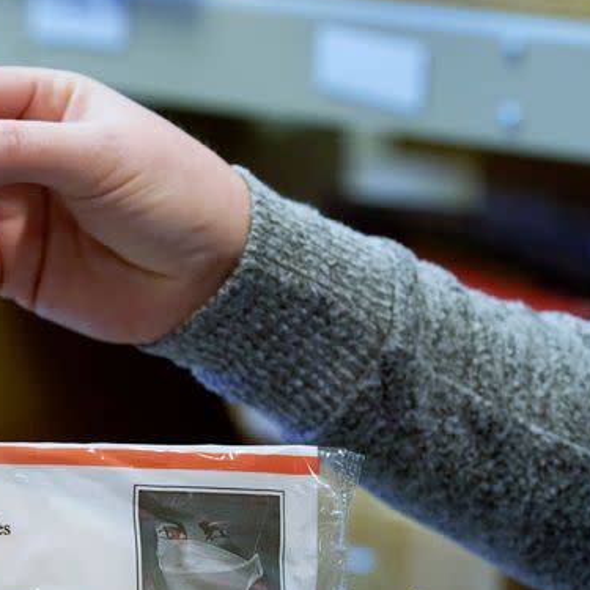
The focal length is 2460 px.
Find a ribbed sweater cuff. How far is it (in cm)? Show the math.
Location: (295, 317)
Opposite edges: (228, 398), (361, 235)
Span in pixels = √((361 - 228)² + (398 - 235)²) = 210 px
Actual span ≈ 6.7 cm
Distance from the camera = focal length × actual span / span in pixels = 2460 × 6.7 / 210 = 78.5 cm
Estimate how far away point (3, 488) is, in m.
0.70
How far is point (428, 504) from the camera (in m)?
0.81
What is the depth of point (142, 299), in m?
0.80
